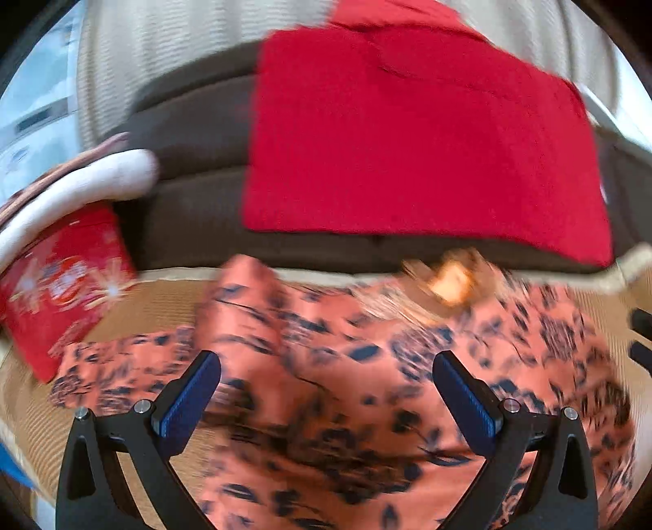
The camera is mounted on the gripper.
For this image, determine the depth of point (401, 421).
about 18.3 cm

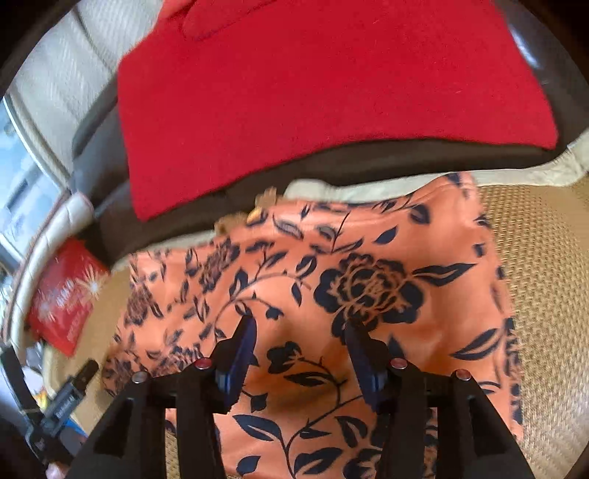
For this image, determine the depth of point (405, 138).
about 25.4 cm

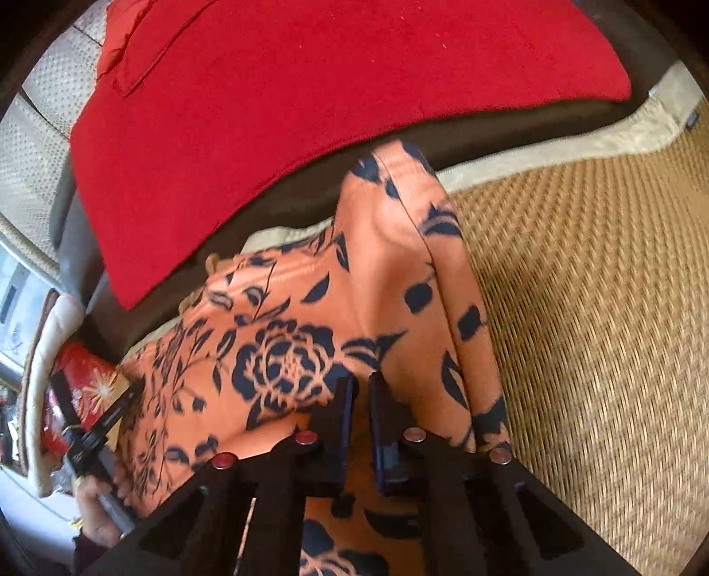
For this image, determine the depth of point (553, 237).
about 14.2 cm

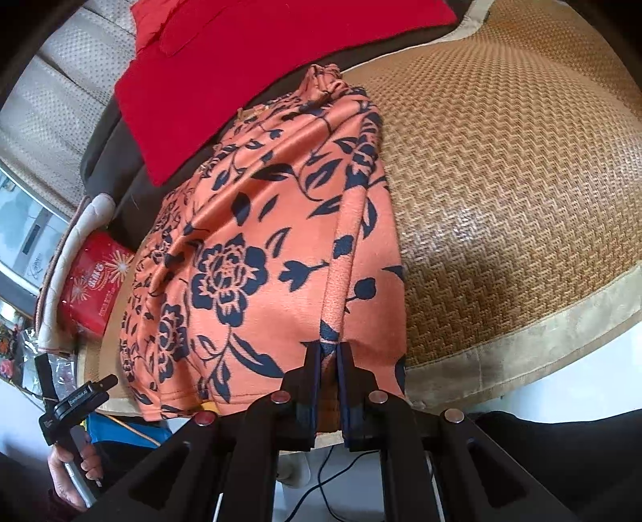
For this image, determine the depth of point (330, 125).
about 18.3 cm

